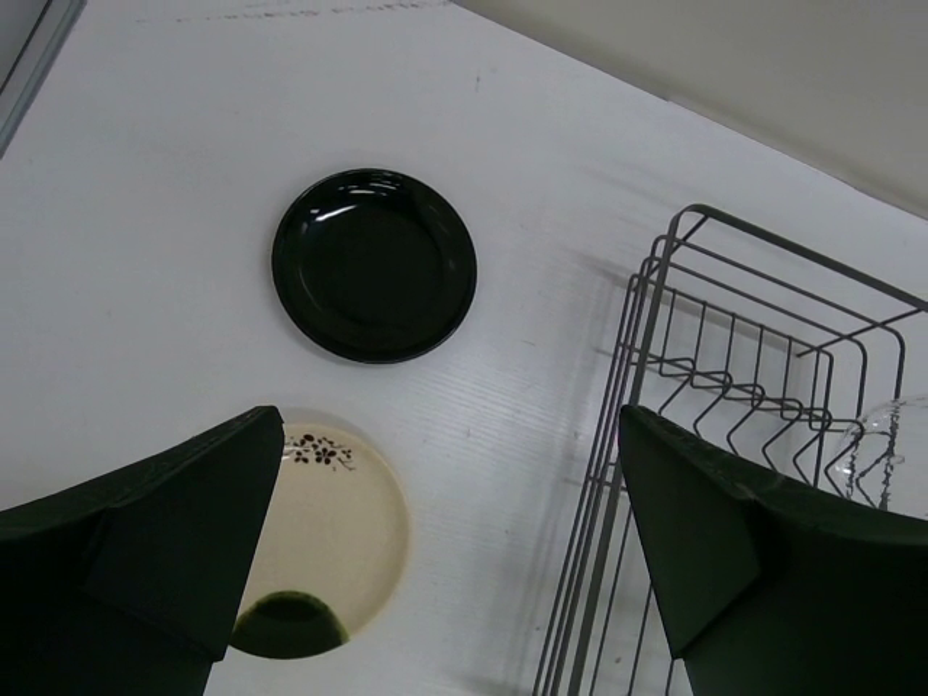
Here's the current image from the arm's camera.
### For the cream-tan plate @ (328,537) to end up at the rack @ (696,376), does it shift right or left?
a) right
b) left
a)

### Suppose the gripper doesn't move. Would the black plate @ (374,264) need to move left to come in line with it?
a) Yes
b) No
b)

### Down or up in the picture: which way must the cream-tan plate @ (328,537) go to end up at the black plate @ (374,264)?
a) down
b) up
b)

